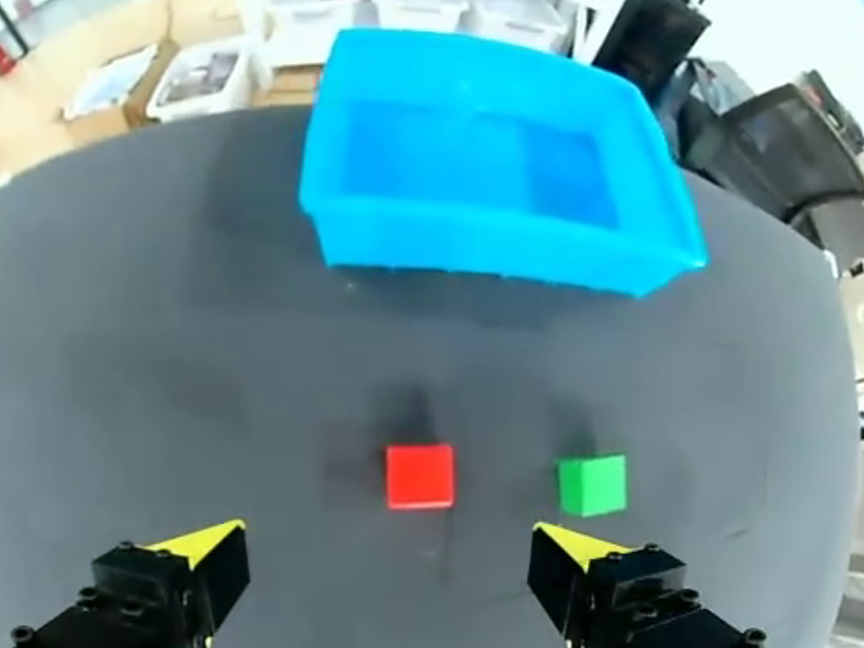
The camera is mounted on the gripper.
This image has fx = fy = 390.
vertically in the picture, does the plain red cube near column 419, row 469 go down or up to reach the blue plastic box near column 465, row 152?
up
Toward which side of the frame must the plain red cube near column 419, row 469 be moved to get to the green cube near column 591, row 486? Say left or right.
right
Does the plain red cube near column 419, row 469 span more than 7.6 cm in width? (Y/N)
N
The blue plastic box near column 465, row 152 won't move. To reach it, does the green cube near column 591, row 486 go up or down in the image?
up
